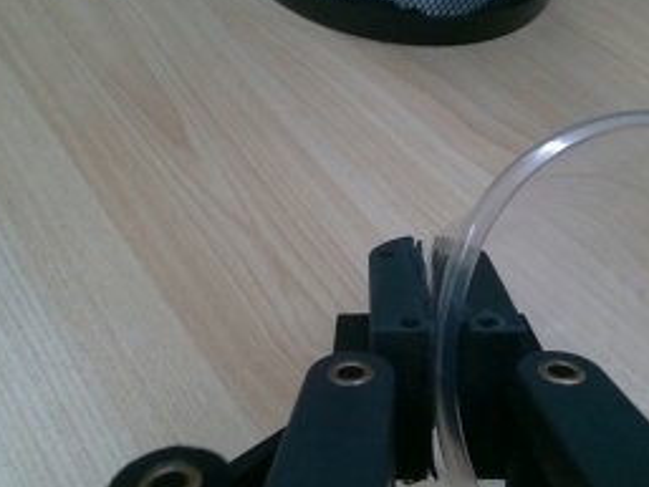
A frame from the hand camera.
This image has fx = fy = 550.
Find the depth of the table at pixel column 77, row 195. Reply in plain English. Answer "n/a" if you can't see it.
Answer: I'd estimate 20.5 cm.
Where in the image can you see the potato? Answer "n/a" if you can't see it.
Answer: n/a
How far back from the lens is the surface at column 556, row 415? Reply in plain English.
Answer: 6.0 cm or so.
